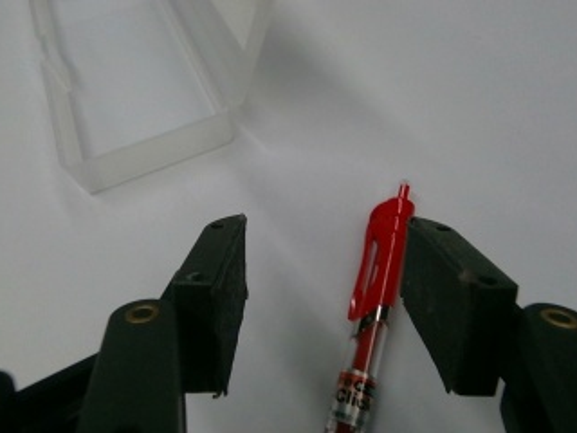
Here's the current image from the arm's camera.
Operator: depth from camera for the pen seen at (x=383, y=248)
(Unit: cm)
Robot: 14.1
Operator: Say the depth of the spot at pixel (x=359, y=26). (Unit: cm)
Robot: 22.2
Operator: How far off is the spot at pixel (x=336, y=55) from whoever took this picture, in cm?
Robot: 21.0
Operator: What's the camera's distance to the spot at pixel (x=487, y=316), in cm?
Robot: 6.9
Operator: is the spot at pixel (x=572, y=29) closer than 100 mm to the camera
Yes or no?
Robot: No
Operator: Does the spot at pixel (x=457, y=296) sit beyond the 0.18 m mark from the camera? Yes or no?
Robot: No
